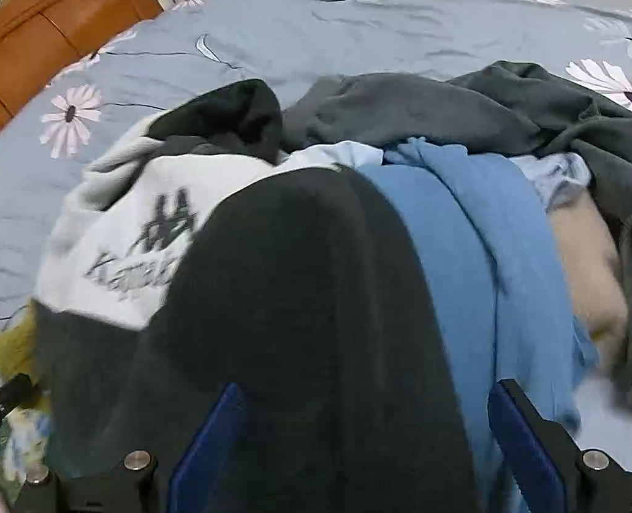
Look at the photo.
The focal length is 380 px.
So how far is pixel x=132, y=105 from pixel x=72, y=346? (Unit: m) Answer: Roughly 0.554m
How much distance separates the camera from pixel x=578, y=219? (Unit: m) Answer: Roughly 0.174m
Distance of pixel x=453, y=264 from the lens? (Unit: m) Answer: Roughly 0.168m
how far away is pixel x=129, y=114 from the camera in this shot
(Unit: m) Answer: Roughly 0.591m
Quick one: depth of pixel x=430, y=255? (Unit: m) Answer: Roughly 0.177m
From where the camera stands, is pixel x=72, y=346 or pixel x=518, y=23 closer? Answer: Pixel x=72, y=346
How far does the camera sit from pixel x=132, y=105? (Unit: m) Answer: Roughly 0.596m
